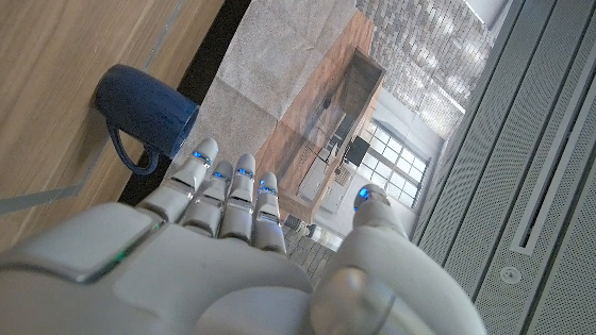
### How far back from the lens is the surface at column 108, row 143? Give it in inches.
14.3in

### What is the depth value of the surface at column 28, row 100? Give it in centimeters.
18.4cm

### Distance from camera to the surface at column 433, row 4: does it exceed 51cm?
yes

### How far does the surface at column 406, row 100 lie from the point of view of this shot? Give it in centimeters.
82.0cm

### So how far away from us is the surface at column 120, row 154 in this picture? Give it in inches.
11.8in

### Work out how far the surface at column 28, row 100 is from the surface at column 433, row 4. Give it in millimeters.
1035mm

